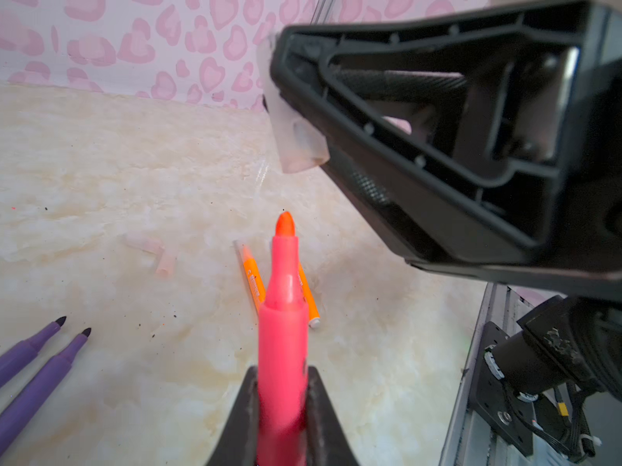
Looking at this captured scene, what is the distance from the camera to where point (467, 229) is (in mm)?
73

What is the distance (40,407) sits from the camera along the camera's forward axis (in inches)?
5.95

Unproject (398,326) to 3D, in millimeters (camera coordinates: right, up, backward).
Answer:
(118, -122, -380)

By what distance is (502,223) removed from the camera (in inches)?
2.73

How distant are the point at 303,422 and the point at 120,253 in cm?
26.8

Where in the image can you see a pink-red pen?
(283, 322)

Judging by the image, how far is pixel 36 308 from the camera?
18.3 centimetres

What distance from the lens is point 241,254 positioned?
328 millimetres

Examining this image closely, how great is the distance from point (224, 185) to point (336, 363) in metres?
0.298

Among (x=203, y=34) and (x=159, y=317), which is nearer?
(x=159, y=317)

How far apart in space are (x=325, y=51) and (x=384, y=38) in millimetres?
18

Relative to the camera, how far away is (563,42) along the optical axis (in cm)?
7.0

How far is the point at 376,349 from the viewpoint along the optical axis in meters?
0.331

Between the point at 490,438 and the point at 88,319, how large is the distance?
43.0 centimetres

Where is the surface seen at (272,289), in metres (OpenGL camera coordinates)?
(-0.011, -0.014, -0.068)

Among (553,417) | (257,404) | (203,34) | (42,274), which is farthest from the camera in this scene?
(203,34)

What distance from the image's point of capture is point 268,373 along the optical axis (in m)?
0.065
